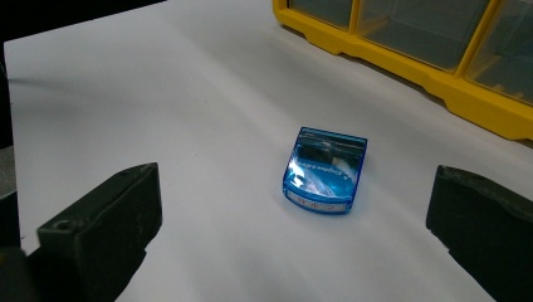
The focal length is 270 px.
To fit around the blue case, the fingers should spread 4.7 cm.
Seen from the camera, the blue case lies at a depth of 18.0 cm.
